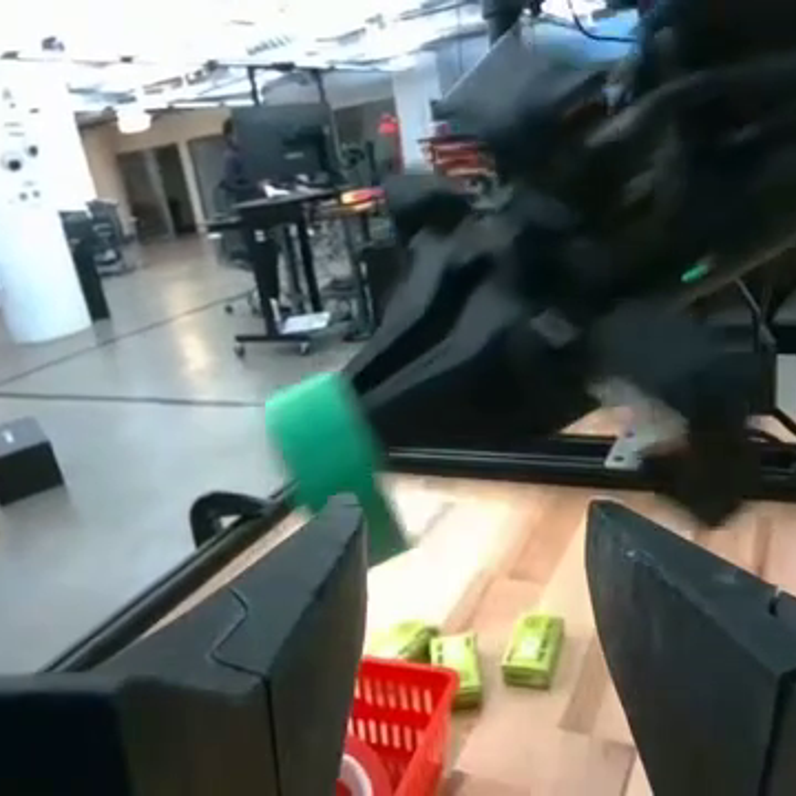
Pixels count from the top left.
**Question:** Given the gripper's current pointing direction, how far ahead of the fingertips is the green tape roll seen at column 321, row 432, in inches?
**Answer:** About 4.1 in.

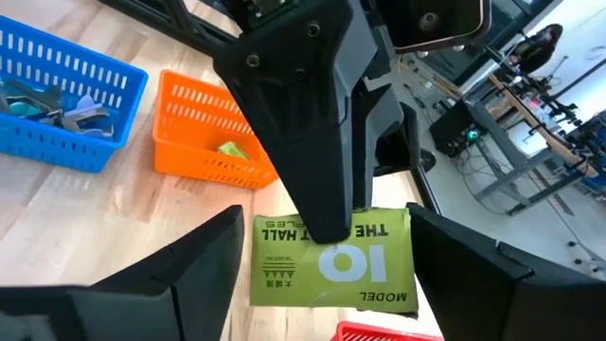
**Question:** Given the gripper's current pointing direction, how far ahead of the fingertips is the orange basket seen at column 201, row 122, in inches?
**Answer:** About 11.3 in.

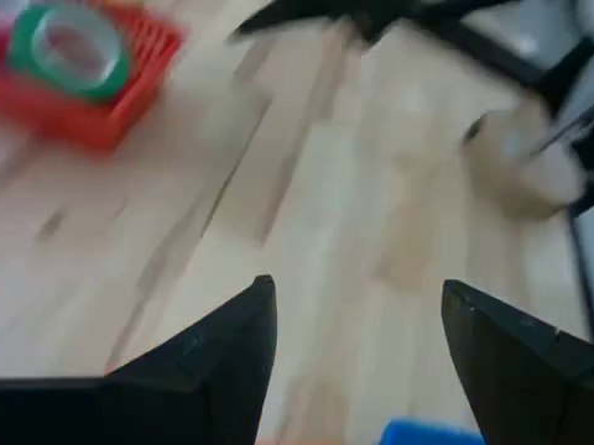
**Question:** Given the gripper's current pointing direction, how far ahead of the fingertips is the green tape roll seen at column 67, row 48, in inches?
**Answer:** About 6.6 in.

